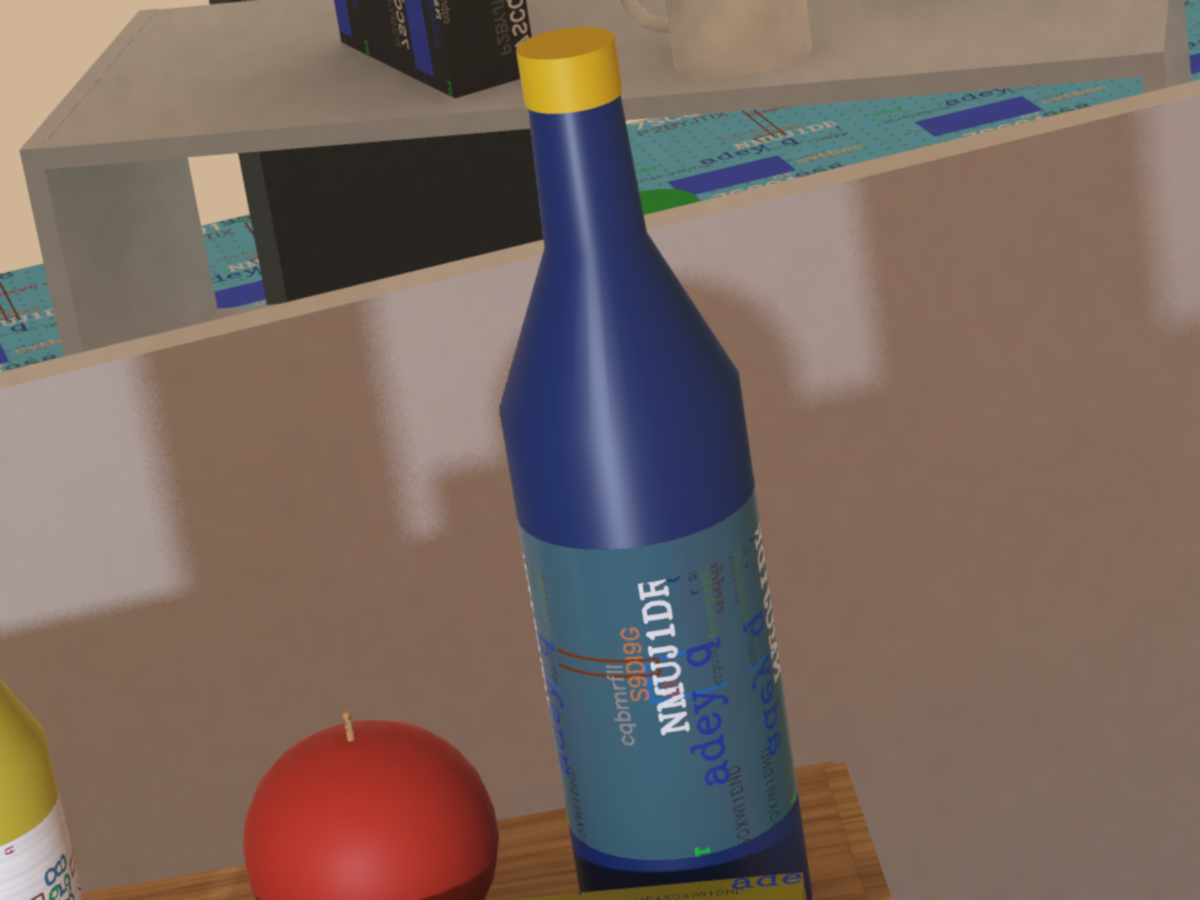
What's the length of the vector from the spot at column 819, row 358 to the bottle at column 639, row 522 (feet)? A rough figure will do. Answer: 2 feet.
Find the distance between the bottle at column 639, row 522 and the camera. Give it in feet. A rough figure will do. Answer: 4 feet.
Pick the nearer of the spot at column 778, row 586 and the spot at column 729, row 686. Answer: The spot at column 729, row 686.
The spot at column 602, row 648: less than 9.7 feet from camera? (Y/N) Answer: Y.
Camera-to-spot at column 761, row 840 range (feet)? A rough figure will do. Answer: 4 feet.
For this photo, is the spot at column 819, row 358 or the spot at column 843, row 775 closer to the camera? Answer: The spot at column 843, row 775.
